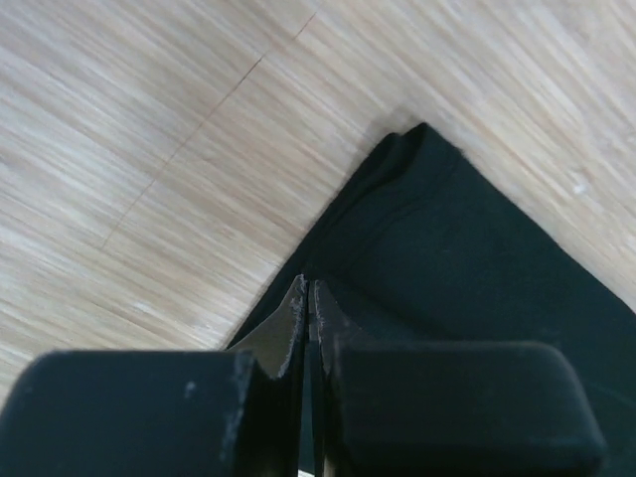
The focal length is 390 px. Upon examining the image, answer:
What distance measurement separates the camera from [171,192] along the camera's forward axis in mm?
160

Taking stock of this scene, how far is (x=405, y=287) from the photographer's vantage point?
0.193 m

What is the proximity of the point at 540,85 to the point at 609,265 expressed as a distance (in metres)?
0.108

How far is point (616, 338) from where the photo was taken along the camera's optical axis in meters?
0.225

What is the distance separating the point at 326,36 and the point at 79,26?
8.9cm

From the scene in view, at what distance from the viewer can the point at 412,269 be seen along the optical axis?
189mm

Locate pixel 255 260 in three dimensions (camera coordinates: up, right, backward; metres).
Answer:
(-0.009, -0.028, -0.175)

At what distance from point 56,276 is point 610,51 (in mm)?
259

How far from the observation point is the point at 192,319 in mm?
179

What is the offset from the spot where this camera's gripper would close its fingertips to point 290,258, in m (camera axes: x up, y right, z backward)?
(0.010, -0.009, -0.028)

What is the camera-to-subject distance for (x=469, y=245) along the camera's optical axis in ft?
0.620

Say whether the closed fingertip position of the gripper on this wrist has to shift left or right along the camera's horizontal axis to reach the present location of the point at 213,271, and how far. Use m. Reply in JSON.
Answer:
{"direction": "left", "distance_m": 0.044}

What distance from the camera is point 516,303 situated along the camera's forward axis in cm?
20.6

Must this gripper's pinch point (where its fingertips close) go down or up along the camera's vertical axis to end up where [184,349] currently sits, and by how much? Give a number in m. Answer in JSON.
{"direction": "down", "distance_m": 0.033}

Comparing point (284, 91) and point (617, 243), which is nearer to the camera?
point (284, 91)

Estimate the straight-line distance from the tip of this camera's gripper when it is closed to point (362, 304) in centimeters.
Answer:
5.1

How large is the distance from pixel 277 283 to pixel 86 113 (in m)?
0.102

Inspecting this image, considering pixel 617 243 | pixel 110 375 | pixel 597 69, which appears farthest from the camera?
pixel 617 243

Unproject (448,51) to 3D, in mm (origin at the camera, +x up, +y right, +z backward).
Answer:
(78, 53, -159)

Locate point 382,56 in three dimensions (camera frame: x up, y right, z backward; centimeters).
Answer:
(7.4, 2.5, -15.6)

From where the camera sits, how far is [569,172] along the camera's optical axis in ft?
0.611

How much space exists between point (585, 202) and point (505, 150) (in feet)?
0.181

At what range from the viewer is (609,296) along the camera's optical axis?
21.3 cm

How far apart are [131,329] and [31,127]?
91mm

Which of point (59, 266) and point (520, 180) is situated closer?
point (59, 266)

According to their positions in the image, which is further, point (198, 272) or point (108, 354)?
point (198, 272)

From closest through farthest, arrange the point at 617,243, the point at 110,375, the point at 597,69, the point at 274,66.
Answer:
the point at 110,375 → the point at 274,66 → the point at 597,69 → the point at 617,243
